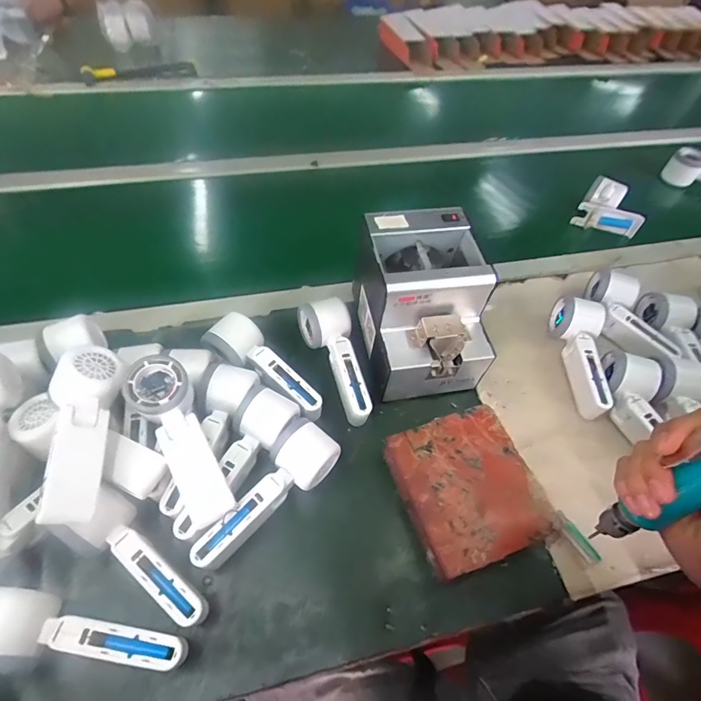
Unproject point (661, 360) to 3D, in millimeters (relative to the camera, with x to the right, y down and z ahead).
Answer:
(375, 12, 508)

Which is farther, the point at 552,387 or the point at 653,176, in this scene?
the point at 653,176

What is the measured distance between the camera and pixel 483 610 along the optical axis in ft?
1.285

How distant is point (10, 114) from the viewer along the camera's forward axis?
2.872 ft

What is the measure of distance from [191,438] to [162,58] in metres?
1.074

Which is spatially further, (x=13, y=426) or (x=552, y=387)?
(x=552, y=387)

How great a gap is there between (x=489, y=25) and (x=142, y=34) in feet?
2.821

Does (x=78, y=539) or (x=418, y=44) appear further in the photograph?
(x=418, y=44)

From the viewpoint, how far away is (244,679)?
0.350 m

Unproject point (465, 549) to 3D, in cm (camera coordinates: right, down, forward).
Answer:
(10.6, 18.4, 38.8)

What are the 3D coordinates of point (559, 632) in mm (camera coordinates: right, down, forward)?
(255, 345, 513)

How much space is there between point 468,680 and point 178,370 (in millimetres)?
473

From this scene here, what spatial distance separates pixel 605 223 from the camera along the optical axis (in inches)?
28.15

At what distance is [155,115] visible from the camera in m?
0.975

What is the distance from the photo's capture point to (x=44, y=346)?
17.96 inches

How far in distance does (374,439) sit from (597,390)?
0.270 metres

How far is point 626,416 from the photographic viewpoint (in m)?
0.490

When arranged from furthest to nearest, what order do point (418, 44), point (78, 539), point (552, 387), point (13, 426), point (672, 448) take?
1. point (418, 44)
2. point (552, 387)
3. point (13, 426)
4. point (78, 539)
5. point (672, 448)

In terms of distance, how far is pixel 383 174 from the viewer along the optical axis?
0.882 meters

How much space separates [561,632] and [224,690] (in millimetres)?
403

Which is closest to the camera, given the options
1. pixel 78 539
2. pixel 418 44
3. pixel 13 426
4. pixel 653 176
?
pixel 78 539

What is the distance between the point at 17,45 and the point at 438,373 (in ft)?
4.088

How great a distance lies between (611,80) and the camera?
1.230 meters
